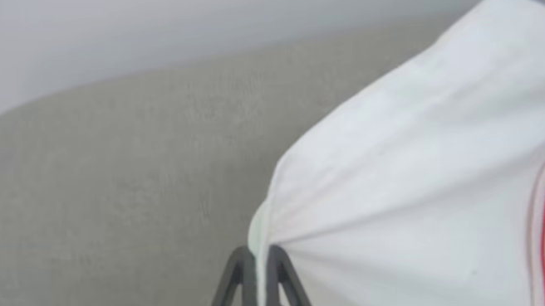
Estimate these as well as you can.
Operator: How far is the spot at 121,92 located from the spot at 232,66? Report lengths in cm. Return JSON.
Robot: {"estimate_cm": 8.6}
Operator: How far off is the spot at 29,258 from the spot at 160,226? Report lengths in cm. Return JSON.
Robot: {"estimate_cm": 8.9}
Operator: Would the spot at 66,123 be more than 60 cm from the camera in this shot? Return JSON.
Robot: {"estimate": false}
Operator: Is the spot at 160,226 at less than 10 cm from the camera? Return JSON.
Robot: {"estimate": false}
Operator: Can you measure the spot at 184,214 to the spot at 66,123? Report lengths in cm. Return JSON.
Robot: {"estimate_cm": 12.5}
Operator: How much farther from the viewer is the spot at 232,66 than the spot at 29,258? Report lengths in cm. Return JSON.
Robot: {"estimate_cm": 6.1}
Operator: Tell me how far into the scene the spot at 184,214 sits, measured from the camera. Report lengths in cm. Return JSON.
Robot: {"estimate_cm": 25.6}
